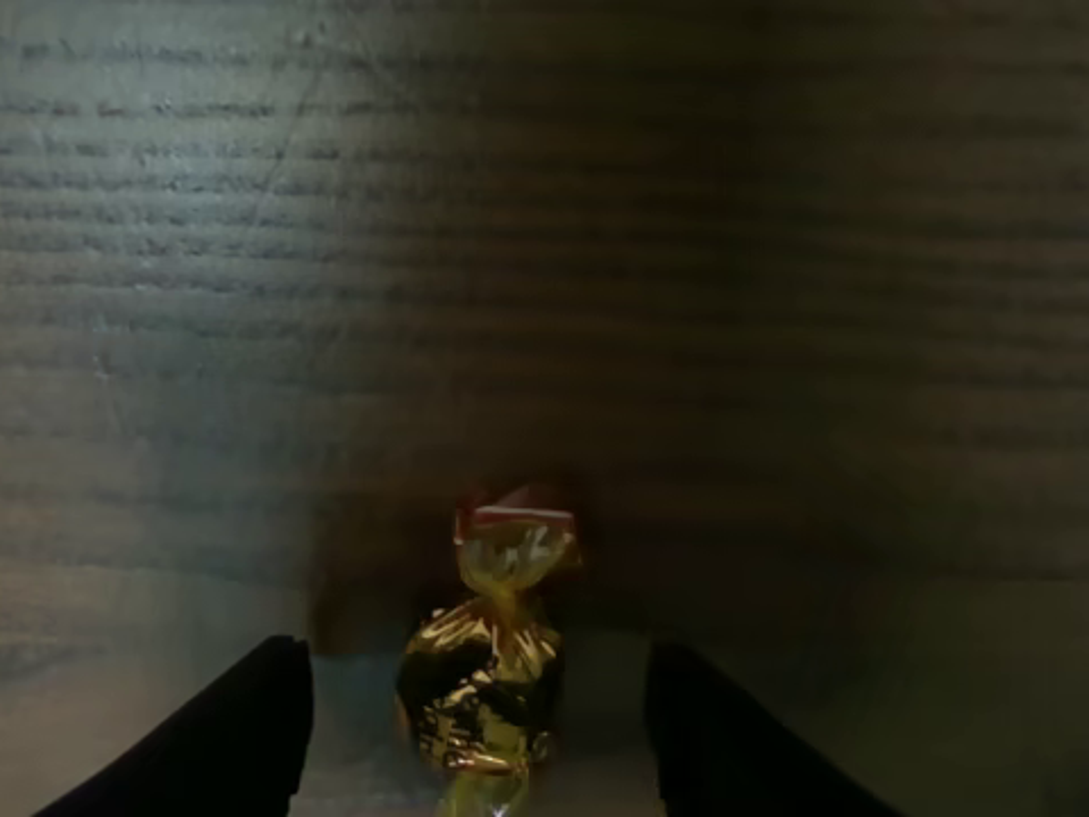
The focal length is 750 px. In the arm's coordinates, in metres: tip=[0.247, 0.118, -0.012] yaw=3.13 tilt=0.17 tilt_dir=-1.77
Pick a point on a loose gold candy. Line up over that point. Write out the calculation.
Loose gold candy: pixel (486, 681)
Spot straight below the gripper: (490, 643)
Gap right in the picture ~ -0.001 m
Gap up in the picture ~ 0.000 m
Picture right, in the arm's axes = (cos(yaw), sin(yaw)) = (cos(3.13), sin(3.13)) = (-1.000, 0.012)
Picture up, in the arm's axes = (-sin(yaw), cos(yaw)) = (-0.012, -1.000)
Move = gap right * picture right + gap up * picture up = -0.001 * (-1.000, 0.012) + 0.000 * (-0.012, -1.000) = (0.001, 0.000) m
Goal = tip + move = (0.247, 0.118) + (0.001, 0.000) = (0.248, 0.118) m
Length of the move = sqrt(0.001**2 + 0.000**2) = 0.001 m
Lined up before the move (within 0.02 m)? 0.001 < 0.02, so yes
